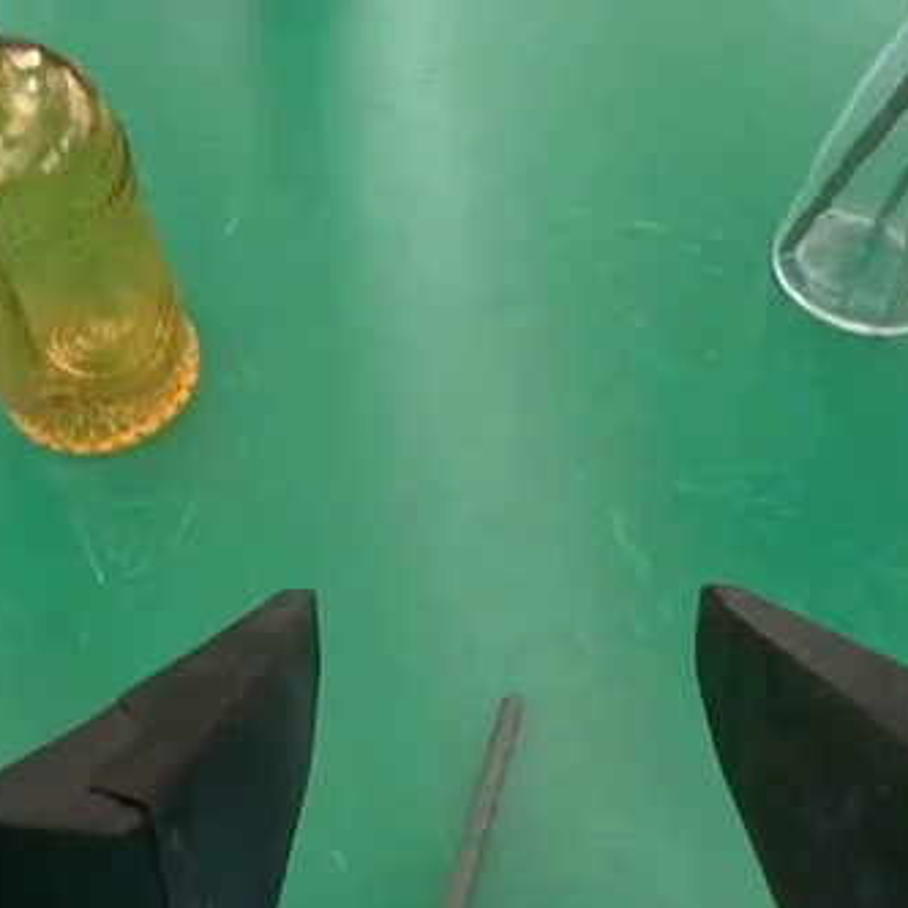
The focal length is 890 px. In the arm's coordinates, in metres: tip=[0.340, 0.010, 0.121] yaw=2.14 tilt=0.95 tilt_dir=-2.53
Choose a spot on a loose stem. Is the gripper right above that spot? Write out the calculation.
Loose stem: pixel (478, 830)
Where the gripper would land: (490, 846)
Error right in the picture ≈ -0.003 m
Error up in the picture ≈ 0.003 m
Picture right, in the arm's axes = (cos(yaw), sin(yaw)) = (cos(2.14), sin(2.14)) = (-0.539, 0.842)
Picture up, in the arm's axes = (-sin(yaw), cos(yaw)) = (-0.842, -0.539)
Move = error right · picture right + error up · picture up = -0.003 · (-0.539, 0.842) + 0.003 · (-0.842, -0.539) = (-0.001, -0.004) m
New position = tip + move = (0.340, 0.010) + (-0.001, -0.004) = (0.339, 0.006) m
Length of the move = √((-0.001)² + (-0.004)²) = 0.004 m
Lined up (within 0.02 m)? 0.004 < 0.02, so yes
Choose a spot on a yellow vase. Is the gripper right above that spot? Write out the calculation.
Yellow vase: pixel (28, 252)
Where the gripper would land: (490, 846)
Error right in the picture ≈ -0.103 m
Error up in the picture ≈ 0.115 m
Picture right, in the arm's axes = (cos(yaw), sin(yaw)) = (cos(2.14), sin(2.14)) = (-0.539, 0.842)
Picture up, in the arm's axes = (-sin(yaw), cos(yaw)) = (-0.842, -0.539)
Move = error right · picture right + error up · picture up = -0.103 · (-0.539, 0.842) + 0.115 · (-0.842, -0.539) = (-0.041, -0.149) m
New position = tip + move = (0.340, 0.010) + (-0.041, -0.149) = (0.299, -0.139) m
Length of the move = √((-0.041)² + (-0.149)²) = 0.155 m
Lined up (within 0.02 m)? 0.155 ≥ 0.02, so no
